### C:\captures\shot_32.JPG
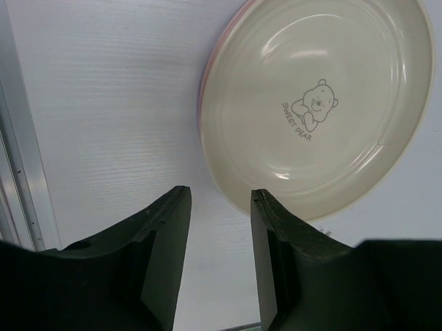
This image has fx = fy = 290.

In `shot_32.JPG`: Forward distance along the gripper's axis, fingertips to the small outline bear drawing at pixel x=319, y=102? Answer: 10.9 centimetres
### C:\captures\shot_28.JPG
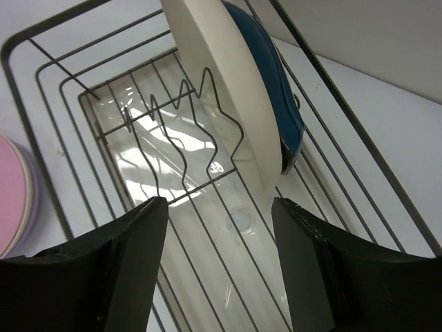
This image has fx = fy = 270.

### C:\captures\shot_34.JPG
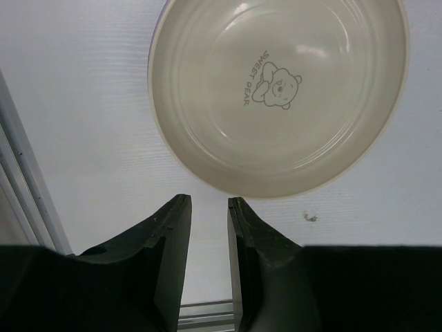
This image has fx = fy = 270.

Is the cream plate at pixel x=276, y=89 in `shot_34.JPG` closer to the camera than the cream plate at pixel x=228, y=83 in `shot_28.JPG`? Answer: no
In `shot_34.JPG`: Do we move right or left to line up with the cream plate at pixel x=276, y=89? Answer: right
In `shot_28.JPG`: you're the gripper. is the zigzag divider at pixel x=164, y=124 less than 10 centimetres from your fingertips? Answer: no
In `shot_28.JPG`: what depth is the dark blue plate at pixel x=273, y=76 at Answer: 20.1 centimetres
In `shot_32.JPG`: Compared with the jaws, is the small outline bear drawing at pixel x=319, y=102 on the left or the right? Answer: right
